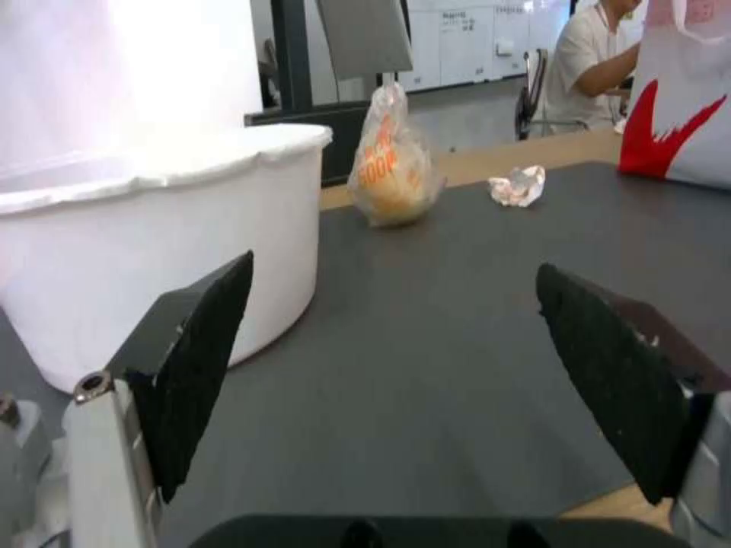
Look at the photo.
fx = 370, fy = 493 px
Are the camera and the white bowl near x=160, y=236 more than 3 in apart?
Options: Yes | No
Yes

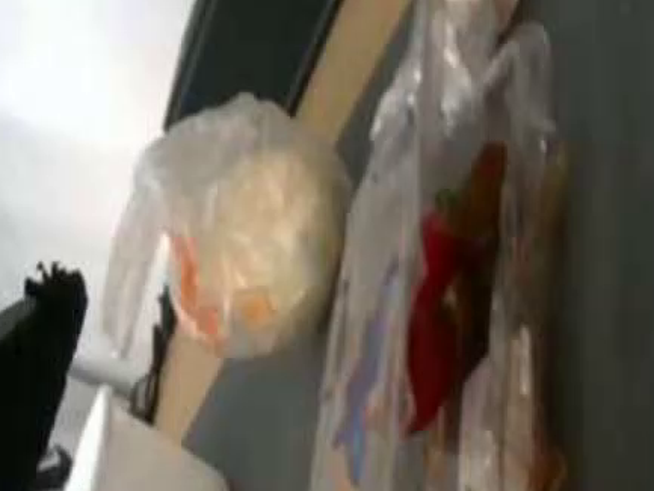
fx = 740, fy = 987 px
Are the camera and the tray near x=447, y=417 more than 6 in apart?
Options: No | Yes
Yes

